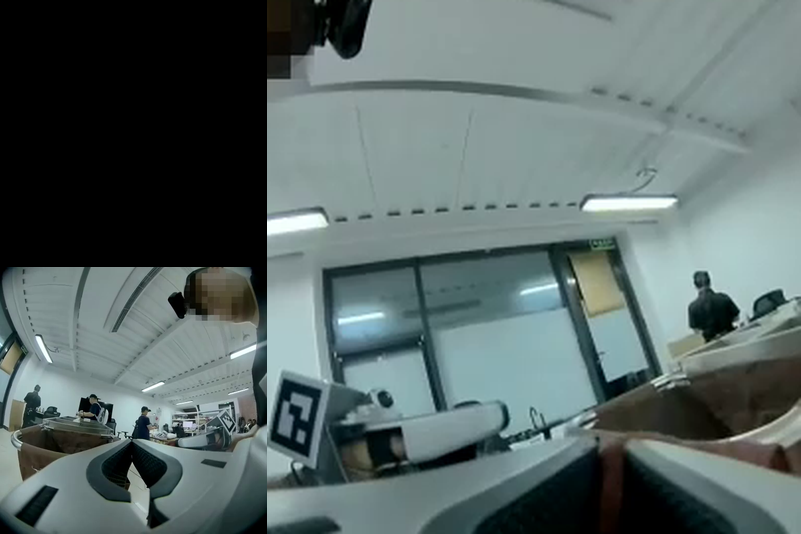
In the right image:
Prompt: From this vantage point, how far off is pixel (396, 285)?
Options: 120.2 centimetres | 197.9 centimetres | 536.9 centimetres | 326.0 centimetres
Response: 326.0 centimetres

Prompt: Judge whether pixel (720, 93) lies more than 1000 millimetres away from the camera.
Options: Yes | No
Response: Yes

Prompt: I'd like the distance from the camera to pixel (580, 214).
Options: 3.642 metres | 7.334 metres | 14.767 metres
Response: 3.642 metres

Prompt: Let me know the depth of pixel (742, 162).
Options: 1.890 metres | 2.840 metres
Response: 2.840 metres

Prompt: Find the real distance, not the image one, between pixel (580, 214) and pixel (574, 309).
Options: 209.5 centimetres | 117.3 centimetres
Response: 117.3 centimetres

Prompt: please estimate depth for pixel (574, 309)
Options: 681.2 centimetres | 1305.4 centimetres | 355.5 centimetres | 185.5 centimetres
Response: 355.5 centimetres

